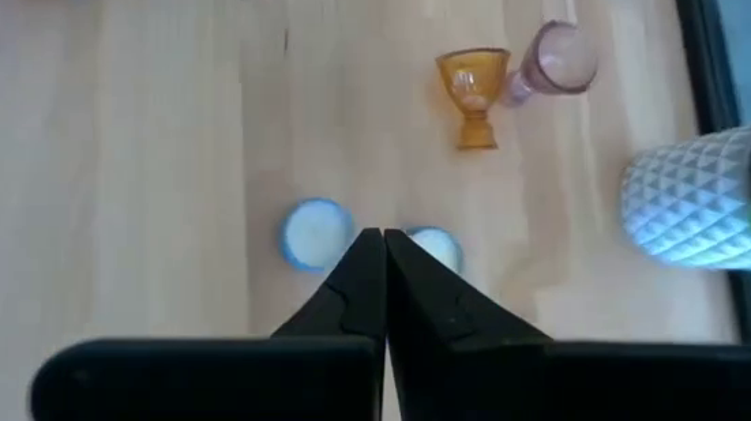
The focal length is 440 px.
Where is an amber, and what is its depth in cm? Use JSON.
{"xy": [472, 94], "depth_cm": 41.2}
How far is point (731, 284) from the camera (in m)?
0.491
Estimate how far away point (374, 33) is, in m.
0.444
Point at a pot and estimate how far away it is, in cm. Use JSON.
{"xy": [699, 209], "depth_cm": 38.7}
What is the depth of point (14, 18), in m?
0.236
